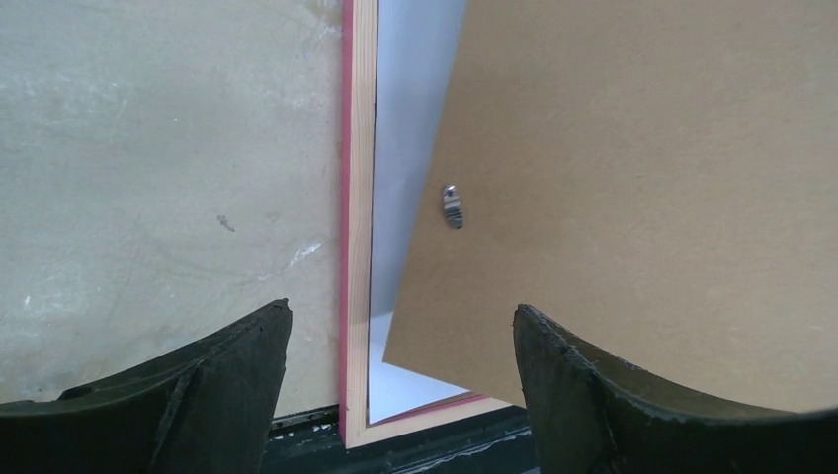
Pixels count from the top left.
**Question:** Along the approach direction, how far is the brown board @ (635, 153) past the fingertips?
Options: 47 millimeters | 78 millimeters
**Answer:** 78 millimeters

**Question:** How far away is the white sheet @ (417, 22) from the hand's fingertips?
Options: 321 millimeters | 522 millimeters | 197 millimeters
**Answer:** 197 millimeters

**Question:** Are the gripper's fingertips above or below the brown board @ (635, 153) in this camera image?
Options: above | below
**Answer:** below

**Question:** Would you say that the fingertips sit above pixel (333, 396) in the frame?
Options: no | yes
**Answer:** yes

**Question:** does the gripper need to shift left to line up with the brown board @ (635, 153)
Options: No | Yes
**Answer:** No

